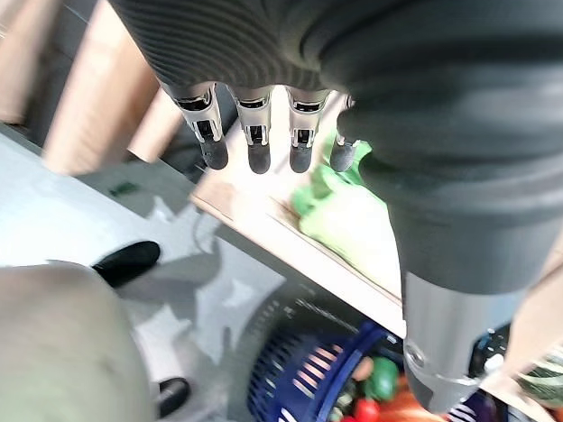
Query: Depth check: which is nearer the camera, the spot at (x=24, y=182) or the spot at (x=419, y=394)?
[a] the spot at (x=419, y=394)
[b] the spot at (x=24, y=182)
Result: [a]
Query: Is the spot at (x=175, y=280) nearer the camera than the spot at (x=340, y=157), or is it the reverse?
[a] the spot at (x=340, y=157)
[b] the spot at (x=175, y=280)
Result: [a]
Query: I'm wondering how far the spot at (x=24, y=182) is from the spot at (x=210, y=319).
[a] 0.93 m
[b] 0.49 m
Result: [b]
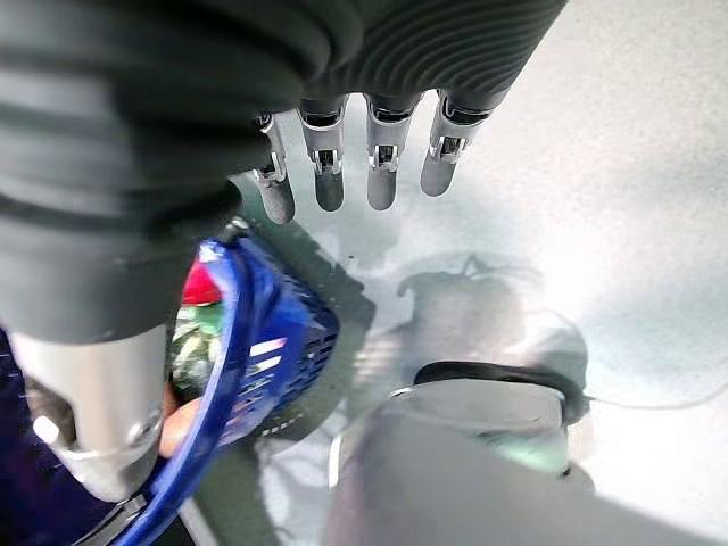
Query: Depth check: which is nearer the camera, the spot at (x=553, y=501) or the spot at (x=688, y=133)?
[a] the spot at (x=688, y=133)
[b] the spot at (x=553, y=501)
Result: [b]
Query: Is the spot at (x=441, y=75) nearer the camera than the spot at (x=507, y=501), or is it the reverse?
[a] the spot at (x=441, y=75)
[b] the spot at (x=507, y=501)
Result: [a]
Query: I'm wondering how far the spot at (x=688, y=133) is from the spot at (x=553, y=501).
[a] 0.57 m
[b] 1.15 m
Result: [a]
